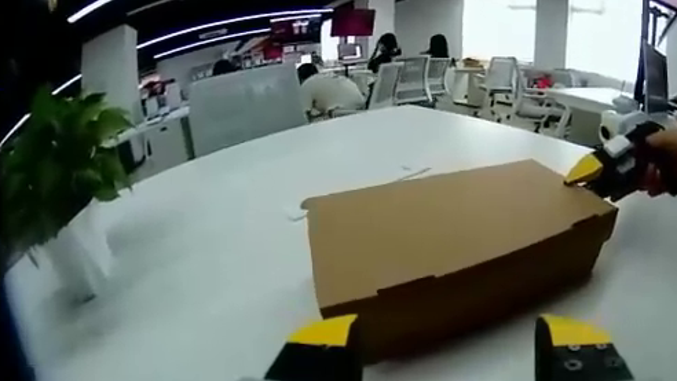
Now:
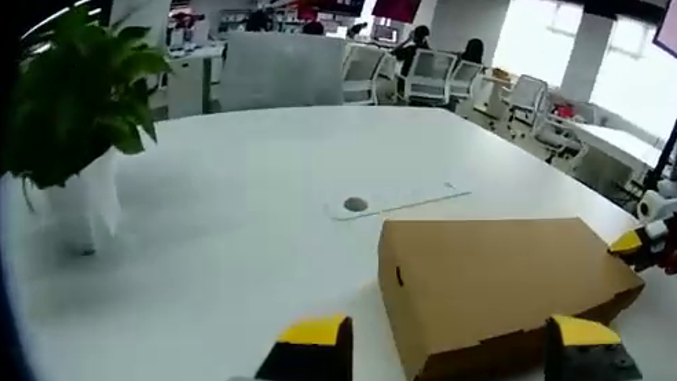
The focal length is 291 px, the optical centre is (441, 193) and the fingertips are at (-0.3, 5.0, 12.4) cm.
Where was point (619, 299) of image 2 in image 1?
[585, 230]
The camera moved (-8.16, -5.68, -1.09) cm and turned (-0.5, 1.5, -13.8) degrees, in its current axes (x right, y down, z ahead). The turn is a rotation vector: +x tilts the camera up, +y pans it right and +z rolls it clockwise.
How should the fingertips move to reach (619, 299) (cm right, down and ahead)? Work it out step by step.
In image 1: (585, 230)
Lens distortion: too large to triangulate
Depth ≈ 27.2 cm
Right of the camera ≈ 20.4 cm
Down from the camera ≈ 12.1 cm
Offset = (right, down, depth) − fingertips = (20.4, 12.1, 27.2) − (-0.3, 5.0, 12.4) = (20.7, 7.1, 14.8) cm
Would closing now pinch that exact spot? no
